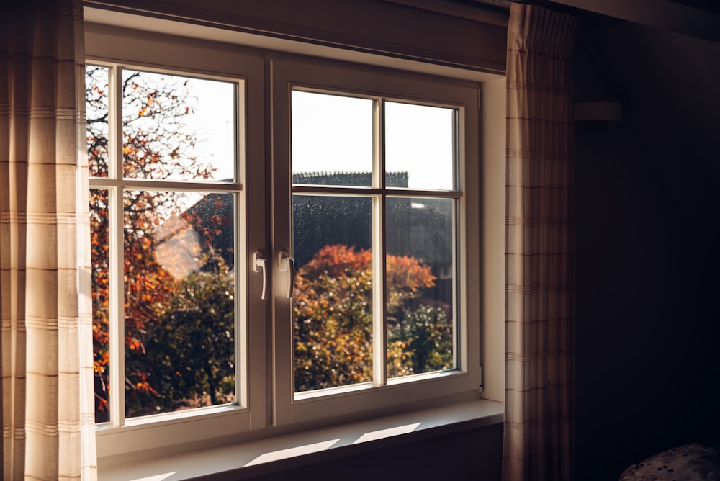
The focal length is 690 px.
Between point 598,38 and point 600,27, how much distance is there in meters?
0.05

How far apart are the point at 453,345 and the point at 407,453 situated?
0.55m

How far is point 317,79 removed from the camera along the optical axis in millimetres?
2289

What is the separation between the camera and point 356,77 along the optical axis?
2379 millimetres

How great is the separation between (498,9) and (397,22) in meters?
0.47

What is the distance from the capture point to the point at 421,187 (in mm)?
2611

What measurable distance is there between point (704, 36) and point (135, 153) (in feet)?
7.01

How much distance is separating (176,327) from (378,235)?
80 centimetres

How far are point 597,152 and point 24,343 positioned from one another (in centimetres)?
232

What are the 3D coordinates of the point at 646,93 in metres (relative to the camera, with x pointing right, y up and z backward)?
(1.26, 0.65, -3.02)

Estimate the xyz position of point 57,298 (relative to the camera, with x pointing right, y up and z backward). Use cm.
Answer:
(-70, -13, -159)

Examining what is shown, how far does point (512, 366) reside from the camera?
97.4 inches

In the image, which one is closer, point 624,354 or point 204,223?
point 204,223

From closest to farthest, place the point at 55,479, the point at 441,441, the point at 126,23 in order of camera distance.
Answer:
1. the point at 55,479
2. the point at 126,23
3. the point at 441,441

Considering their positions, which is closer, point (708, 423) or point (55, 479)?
point (55, 479)

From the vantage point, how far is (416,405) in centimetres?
258

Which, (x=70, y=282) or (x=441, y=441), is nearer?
(x=70, y=282)

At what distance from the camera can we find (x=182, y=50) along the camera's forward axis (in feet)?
6.60

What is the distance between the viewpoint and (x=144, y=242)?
1.98 metres

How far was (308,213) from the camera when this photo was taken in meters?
2.31

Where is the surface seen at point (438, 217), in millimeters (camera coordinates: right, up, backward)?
(309, 89, -2688)

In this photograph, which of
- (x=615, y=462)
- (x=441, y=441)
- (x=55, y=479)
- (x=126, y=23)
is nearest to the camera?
(x=55, y=479)

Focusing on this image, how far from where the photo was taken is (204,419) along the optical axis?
207cm
